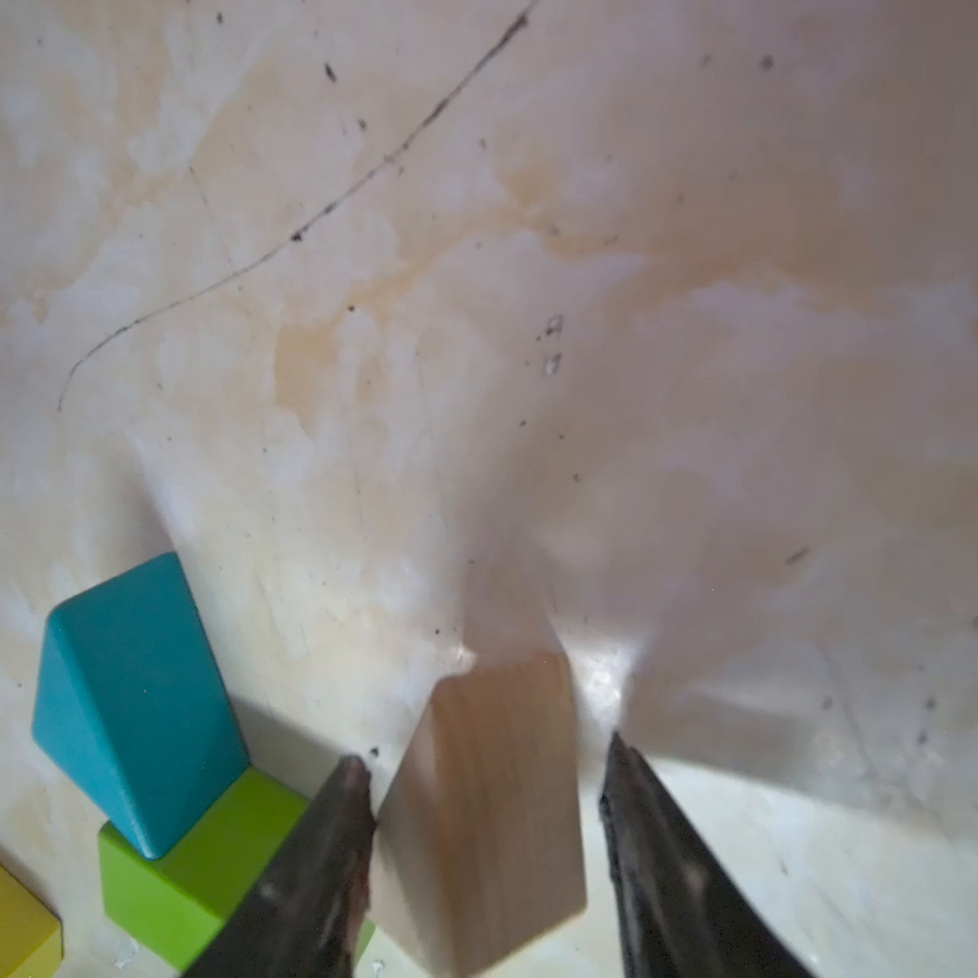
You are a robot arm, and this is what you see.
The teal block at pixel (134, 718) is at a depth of 12 cm.
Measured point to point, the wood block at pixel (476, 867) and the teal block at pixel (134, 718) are 9 cm apart.
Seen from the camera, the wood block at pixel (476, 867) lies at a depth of 8 cm.
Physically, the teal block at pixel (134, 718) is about 6 cm in length.
